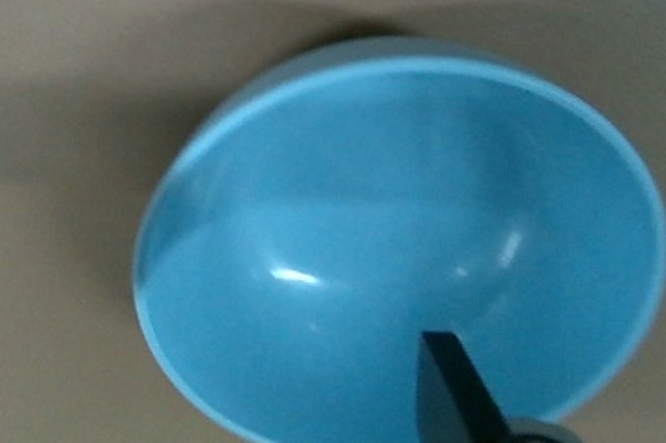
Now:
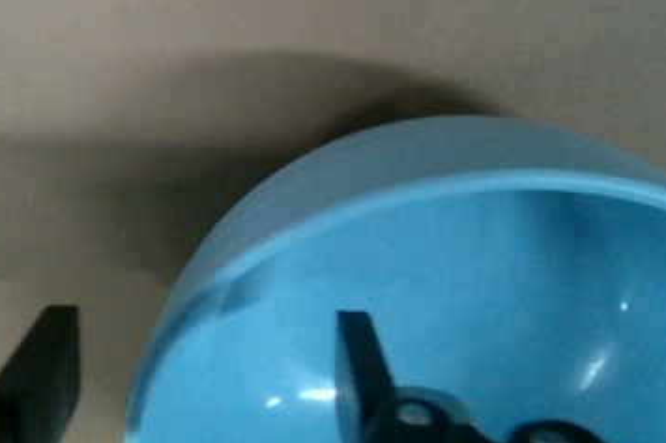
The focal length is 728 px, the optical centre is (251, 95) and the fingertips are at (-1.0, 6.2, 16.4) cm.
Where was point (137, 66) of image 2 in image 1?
[145, 11]
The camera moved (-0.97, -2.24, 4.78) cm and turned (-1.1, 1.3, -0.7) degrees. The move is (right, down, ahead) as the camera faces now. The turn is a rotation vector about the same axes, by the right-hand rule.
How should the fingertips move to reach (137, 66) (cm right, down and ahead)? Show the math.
In image 1: (145, 11)
Lens distortion: small
Without the rotation = (145, 11) rotated by (1.1, -1.3, 0.7) degrees = (129, -5)
Disparity in y = -5 - 66 = -71 px
Pixels from centre = -5 - 95 = -100 px
Depth = (focal length * move down - pixels from centre * move ahead) / disparity = (728 * (-2.24) - (-100) * 4.78) / (-71) = (-1630.72 - (-478)) / (-71) = -1152.72 / (-71) = 16.2 cm
Right of the camera = (x - centre x) * depth / focal length = (137 - 251) * 16.2 / 728 = -2.5 cm
Down from the camera = (y - centre y) * depth / focal length = (66 - 95) * 16.2 / 728 = -0.6 cm
From the fingertips = (right, down, depth) - fingertips = (-2.5, -0.6, 16.2) - (-1.0, 6.2, 16.4) = (-1.5, -6.8, -0.2) cm
Would the fingertips close on that exact spot? no
